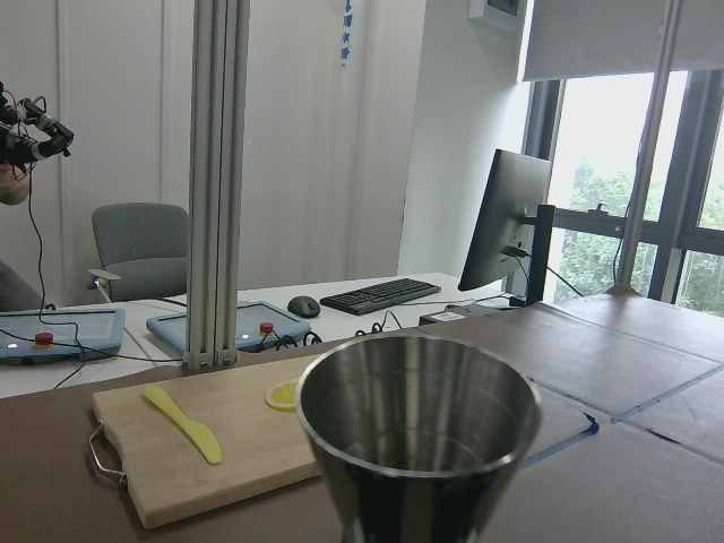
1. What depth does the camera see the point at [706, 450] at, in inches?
24.7 inches from the camera.
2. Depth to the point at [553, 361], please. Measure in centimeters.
Estimated at 88.1 centimeters.
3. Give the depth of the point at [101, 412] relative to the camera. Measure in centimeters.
It's roughly 55.6 centimeters from the lens.
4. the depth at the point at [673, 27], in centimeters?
It's about 129.6 centimeters away.
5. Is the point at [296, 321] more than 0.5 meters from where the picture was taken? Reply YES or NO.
YES
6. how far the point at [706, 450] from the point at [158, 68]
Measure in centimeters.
I'd say 250.0 centimeters.
